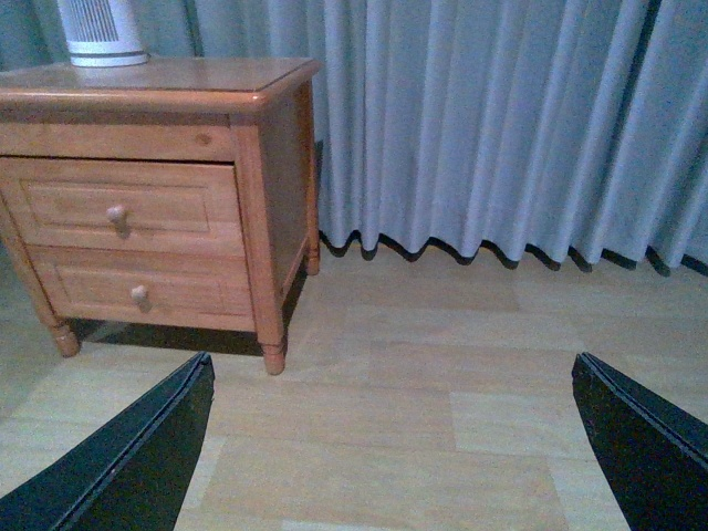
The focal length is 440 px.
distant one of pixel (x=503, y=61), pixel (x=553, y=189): pixel (x=553, y=189)
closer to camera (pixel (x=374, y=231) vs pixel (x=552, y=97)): pixel (x=552, y=97)
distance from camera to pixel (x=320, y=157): 102 cm
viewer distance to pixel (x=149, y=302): 74 cm
